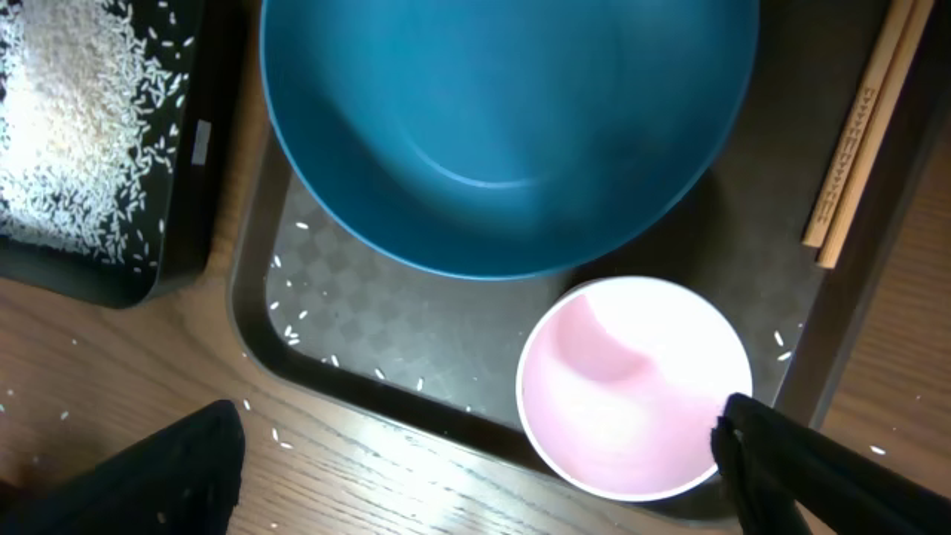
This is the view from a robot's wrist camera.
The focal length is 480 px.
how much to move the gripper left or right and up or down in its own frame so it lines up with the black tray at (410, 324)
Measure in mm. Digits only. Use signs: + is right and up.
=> [-33, -66]
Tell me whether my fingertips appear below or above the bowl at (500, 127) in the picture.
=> below
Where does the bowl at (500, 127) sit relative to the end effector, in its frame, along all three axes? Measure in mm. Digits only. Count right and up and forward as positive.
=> [14, 34, 179]
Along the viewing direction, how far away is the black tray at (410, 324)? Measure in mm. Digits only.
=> 260
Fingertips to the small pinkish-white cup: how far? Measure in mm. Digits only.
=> 165
